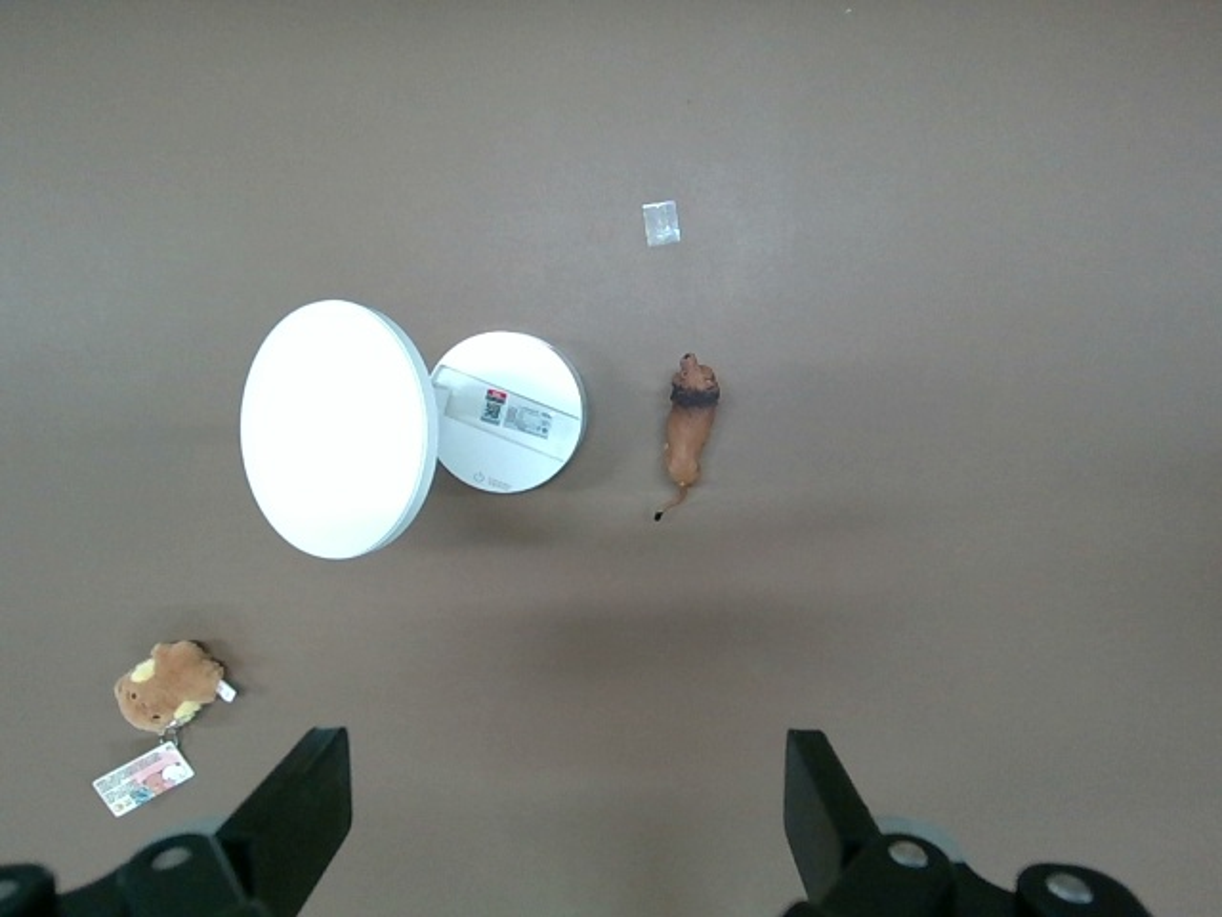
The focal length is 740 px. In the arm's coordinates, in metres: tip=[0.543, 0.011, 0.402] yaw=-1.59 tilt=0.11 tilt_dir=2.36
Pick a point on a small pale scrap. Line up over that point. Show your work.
Small pale scrap: pixel (661, 220)
Spot straight below the gripper: (643, 459)
Gap right in the image ≈ 0.015 m
Gap up in the image ≈ 0.176 m
Image right, in the arm's axes = (cos(yaw), sin(yaw)) = (cos(-1.59), sin(-1.59)) = (-0.019, -1.000)
Image up, in the arm's axes = (-sin(yaw), cos(yaw)) = (1.000, -0.019)
Move = gap right · image right + gap up · image up = 0.015 · (-0.019, -1.000) + 0.176 · (1.000, -0.019) = (0.176, -0.018) m
Goal = tip + move = (0.543, 0.011) + (0.176, -0.018) = (0.719, -0.007) m
Distance to move = √(0.176² + (-0.018)²) = 0.177 m
Lined up before the move (within 0.02 m)? 0.177 ≥ 0.02, so no
